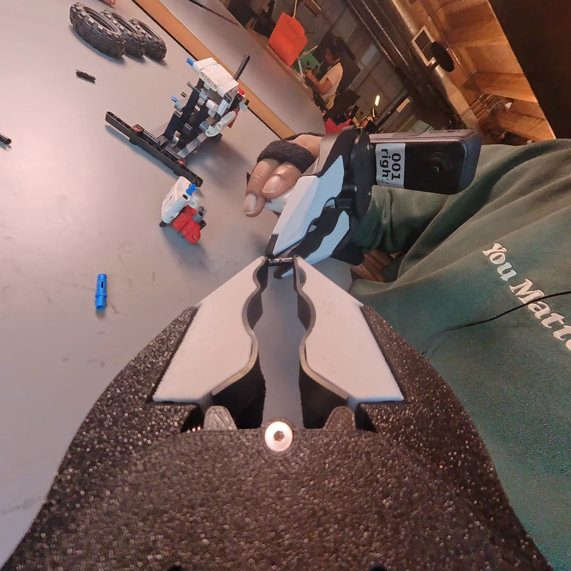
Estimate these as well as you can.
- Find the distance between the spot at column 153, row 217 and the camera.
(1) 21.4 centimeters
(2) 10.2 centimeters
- 1
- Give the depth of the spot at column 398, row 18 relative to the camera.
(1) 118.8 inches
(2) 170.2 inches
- 2
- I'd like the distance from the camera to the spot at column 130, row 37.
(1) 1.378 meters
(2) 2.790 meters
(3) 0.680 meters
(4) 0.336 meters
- 4
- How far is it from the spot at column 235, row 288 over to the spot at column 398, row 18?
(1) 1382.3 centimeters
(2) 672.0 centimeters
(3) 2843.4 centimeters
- 2
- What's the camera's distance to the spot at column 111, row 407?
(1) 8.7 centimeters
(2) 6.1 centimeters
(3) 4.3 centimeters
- 2
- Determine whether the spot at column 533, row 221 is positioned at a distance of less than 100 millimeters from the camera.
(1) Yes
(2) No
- 2
